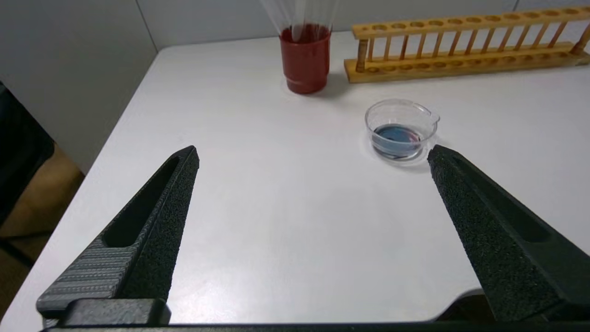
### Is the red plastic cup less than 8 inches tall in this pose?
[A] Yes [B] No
A

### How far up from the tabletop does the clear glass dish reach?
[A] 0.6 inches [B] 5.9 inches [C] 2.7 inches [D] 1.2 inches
D

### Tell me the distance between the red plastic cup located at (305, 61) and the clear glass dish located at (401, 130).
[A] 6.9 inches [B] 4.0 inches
A

